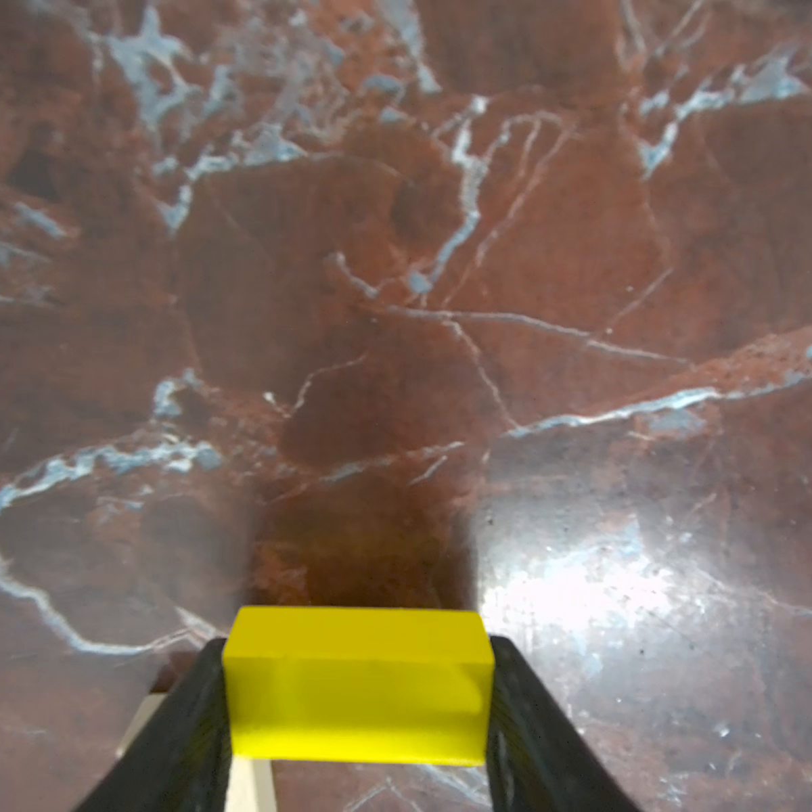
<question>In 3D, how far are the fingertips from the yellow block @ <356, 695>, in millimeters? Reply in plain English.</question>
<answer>Close to 11 mm.</answer>
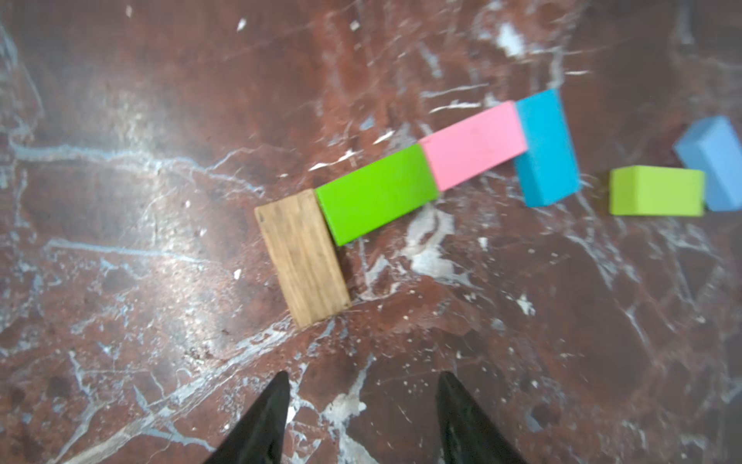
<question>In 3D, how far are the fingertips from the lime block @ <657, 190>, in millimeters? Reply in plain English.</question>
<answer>Close to 224 mm.</answer>
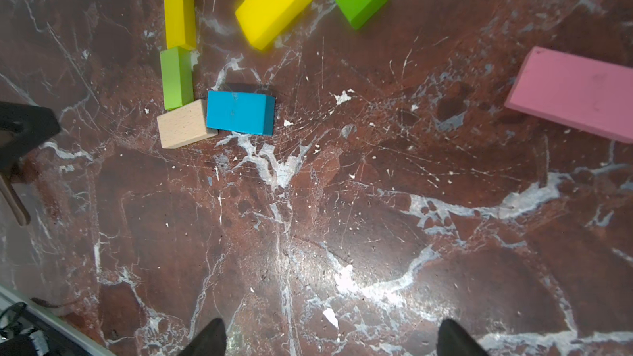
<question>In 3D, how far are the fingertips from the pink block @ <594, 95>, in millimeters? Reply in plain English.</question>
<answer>Close to 162 mm.</answer>
